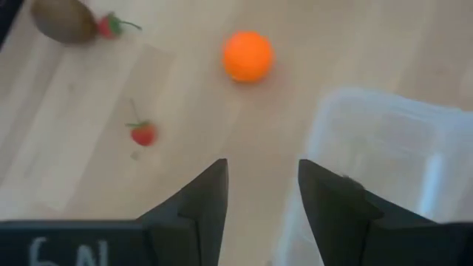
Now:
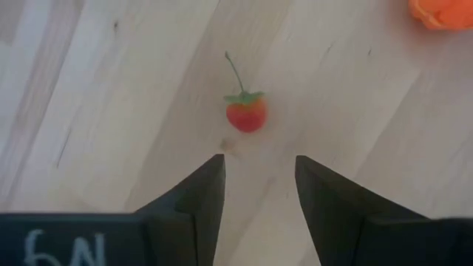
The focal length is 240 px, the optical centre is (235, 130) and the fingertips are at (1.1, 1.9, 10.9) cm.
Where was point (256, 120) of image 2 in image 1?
[150, 137]
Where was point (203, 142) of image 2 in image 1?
[120, 154]
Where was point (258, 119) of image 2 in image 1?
[150, 137]
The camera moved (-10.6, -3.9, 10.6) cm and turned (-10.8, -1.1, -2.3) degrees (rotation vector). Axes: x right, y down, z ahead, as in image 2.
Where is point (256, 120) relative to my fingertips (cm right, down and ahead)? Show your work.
Same point in image 1: (150, 137)
Lens distortion: small
Corrected for the turn = (150, 137) rotated by (10.8, 1.1, 2.3) degrees = (155, 88)
Parallax in x = 155 - 256 = -101 px
Pixels from centre = 155 - 235 = -80 px
Depth = (focal length * move right - pixels from centre * move ahead) / parallax = (240 * (-10.6) - (-80) * 10.6) / (-101) = (-2544 - (-848)) / (-101) = -1696 / (-101) = 16.8 cm
Right of the camera = (x - centre x) * depth / focal length = (256 - 235) * 16.8 / 240 = 1.5 cm
Down from the camera = (y - centre y) * depth / focal length = (120 - 130) * 16.8 / 240 = -0.7 cm
Offset = (right, down, depth) - fingertips = (1.5, -0.7, 16.8) - (1.1, 1.9, 10.9) = (0.4, -2.6, 5.9) cm
Between the fingers? no
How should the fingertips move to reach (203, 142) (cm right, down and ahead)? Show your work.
Same point in image 1: (120, 154)
Lens distortion: small
Corrected for the turn = (120, 154) rotated by (10.8, 1.1, 2.3) degrees = (126, 104)
Parallax in x = 126 - 203 = -77 px
Pixels from centre = 126 - 235 = -109 px
Depth = (focal length * move right - pixels from centre * move ahead) / parallax = (240 * (-10.6) - (-109) * 10.6) / (-77) = (-2544 - (-1155.4)) / (-77) = -1388.6 / (-77) = 18.0 cm
Right of the camera = (x - centre x) * depth / focal length = (203 - 235) * 18.0 / 240 = -2.4 cm
Down from the camera = (y - centre y) * depth / focal length = (142 - 130) * 18.0 / 240 = 0.9 cm
Offset = (right, down, depth) - fingertips = (-2.4, 0.9, 18.0) - (1.1, 1.9, 10.9) = (-3.5, -1.0, 7.1) cm
Between the fingers? no
